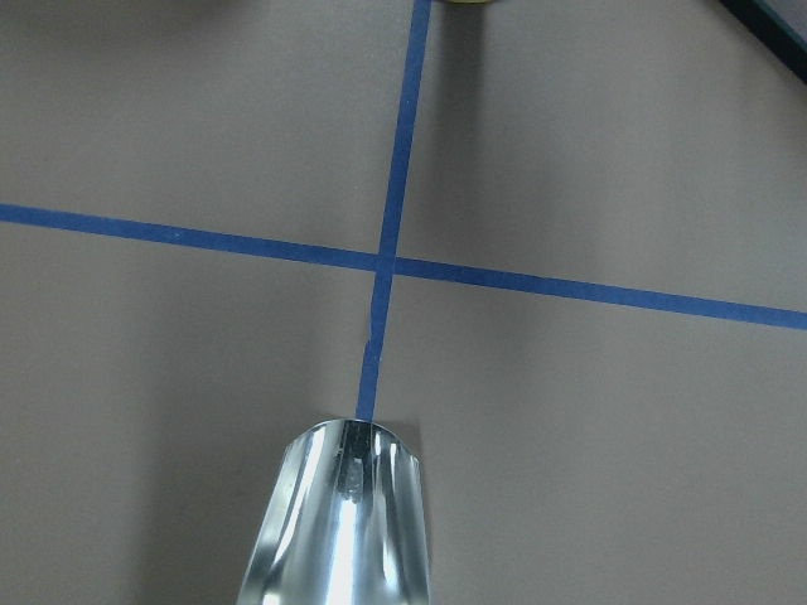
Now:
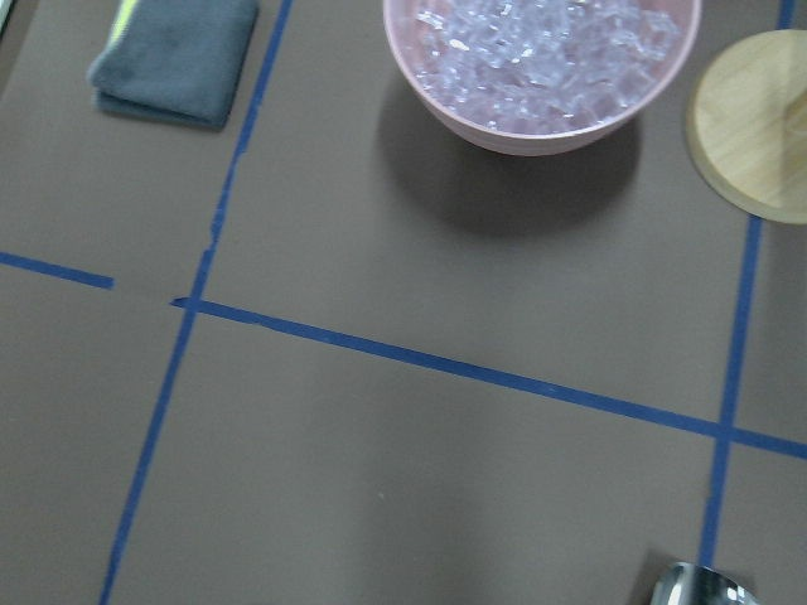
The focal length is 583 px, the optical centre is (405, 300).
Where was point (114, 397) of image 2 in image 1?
out of view
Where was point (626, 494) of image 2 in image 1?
[272, 350]
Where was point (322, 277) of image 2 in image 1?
out of view
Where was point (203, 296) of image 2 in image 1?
out of view
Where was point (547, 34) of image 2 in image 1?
out of view
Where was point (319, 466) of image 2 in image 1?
out of view
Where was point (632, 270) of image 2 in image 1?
[272, 75]
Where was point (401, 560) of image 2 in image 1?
[4, 461]
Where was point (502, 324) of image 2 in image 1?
[111, 157]
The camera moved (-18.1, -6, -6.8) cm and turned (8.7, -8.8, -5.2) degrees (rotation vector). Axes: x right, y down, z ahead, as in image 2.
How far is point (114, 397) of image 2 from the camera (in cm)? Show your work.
In image 1: out of view, so can't triangulate
Depth by eye ≈ 45.5 cm
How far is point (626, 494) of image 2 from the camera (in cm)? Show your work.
In image 1: (272, 350)
Lens distortion: small
Corrected for the turn = (272, 350) rotated by (-8.7, 8.8, 5.2) degrees = (354, 430)
Disparity in x = 354 - 626 = -272 px
Pixels from centre = 354 - 405 = -51 px
Depth = (focal length · move right - pixels from centre · move ahead) / disparity = (583 · (-18.1) - (-51) · (-6.8)) / (-272) = (-10552.3 - 346.8) / (-272) = -10899.1 / (-272) = 40.1 cm
